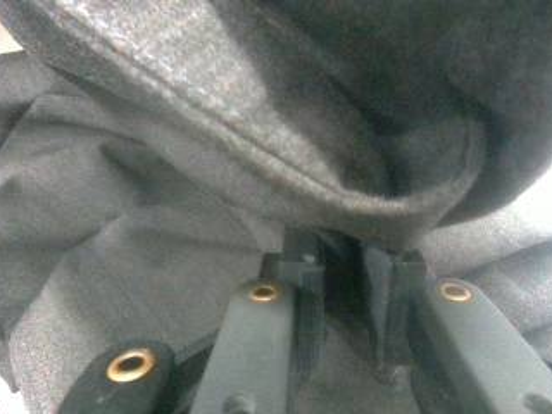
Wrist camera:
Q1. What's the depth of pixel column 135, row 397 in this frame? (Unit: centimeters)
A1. 5.5 centimeters

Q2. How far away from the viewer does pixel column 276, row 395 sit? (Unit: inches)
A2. 1.9 inches

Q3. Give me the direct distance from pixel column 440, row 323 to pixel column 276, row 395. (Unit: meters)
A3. 0.032 meters

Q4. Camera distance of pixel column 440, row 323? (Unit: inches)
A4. 2.5 inches

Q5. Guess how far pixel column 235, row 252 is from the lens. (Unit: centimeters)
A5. 14.3 centimeters

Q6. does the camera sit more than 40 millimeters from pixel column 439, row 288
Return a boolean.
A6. true

